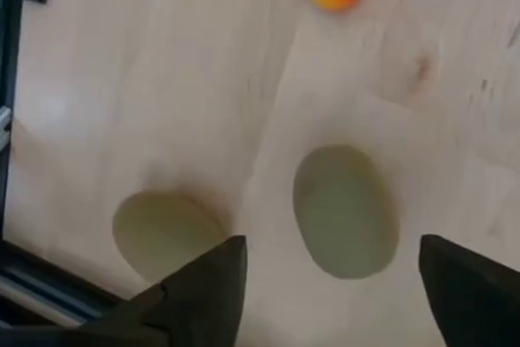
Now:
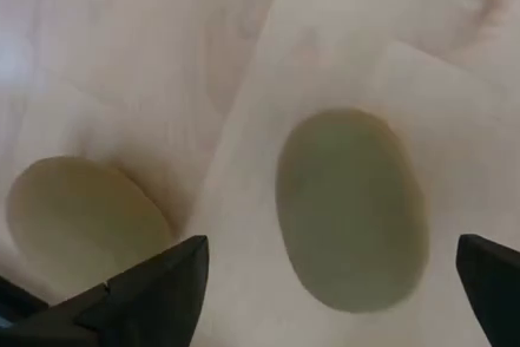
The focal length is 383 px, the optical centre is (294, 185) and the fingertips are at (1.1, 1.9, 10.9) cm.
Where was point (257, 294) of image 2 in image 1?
[286, 278]
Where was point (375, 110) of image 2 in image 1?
[357, 143]
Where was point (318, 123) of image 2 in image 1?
[321, 155]
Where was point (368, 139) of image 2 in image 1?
[354, 165]
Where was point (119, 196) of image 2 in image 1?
[186, 214]
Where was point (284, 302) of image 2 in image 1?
[306, 282]
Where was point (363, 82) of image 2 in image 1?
[348, 123]
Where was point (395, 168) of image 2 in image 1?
[370, 181]
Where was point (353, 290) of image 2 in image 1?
[348, 262]
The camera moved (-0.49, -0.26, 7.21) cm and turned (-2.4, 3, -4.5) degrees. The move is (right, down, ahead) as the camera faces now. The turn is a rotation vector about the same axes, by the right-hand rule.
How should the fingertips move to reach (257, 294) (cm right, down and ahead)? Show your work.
In image 1: (286, 278)
Lens distortion: small
With the camera's turn undone = (286, 278) rotated by (2.4, -3, 4.5) degrees = (259, 260)
Shift in y = 260 - 294 = -34 px
Pixels from centre = 260 - 185 = 75 px
Depth = (focal length * move down - pixels from centre * move ahead) / shift = (383 * (-0.26) - 75 * 7.21) / (-34) = (-99.58 - 540.75) / (-34) = -640.33 / (-34) = 18.8 cm
Right of the camera = (x - centre x) * depth / focal length = (257 - 294) * 18.8 / 383 = -1.8 cm
Down from the camera = (y - centre y) * depth / focal length = (294 - 185) * 18.8 / 383 = 5.4 cm
From the fingertips = (right, down, depth) - fingertips = (-1.8, 5.4, 18.8) - (1.1, 1.9, 10.9) = (-2.9, 3.5, 7.9) cm
Between the fingers? no
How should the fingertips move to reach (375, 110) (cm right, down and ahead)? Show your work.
In image 1: (357, 143)
Lens distortion: small
With the camera's turn undone = (357, 143) rotated by (2.4, -3, 4.5) degrees = (341, 131)
Shift in x = 341 - 375 = -34 px
Pixels from centre = 341 - 294 = 47 px
Depth = (focal length * move right - pixels from centre * move ahead) / shift = (383 * (-0.49) - 47 * 7.21) / (-34) = (-187.67 - 338.87) / (-34) = -526.54 / (-34) = 15.5 cm
Right of the camera = (x - centre x) * depth / focal length = (375 - 294) * 15.5 / 383 = 3.3 cm
Down from the camera = (y - centre y) * depth / focal length = (110 - 185) * 15.5 / 383 = -3.0 cm
From the fingertips = (right, down, depth) - fingertips = (3.3, -3.0, 15.5) - (1.1, 1.9, 10.9) = (2.2, -4.9, 4.6) cm
Between the fingers? no
